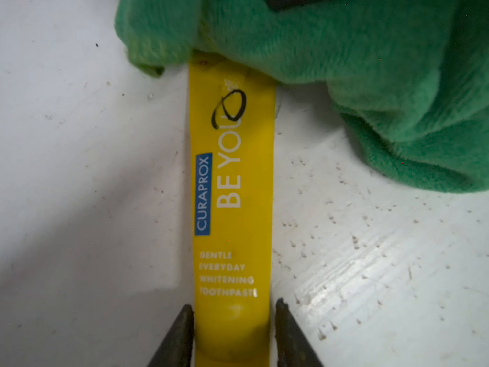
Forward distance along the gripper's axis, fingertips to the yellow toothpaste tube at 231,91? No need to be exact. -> 4 cm.
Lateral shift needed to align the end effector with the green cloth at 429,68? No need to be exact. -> That's 5 cm right.
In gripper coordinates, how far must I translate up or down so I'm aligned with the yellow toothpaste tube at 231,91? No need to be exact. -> It's 8 cm up in the gripper's frame.
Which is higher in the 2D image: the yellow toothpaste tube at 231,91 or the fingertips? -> The yellow toothpaste tube at 231,91 is higher in the 2D image.
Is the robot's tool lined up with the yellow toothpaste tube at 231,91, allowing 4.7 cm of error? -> No.
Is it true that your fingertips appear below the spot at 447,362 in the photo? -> No.
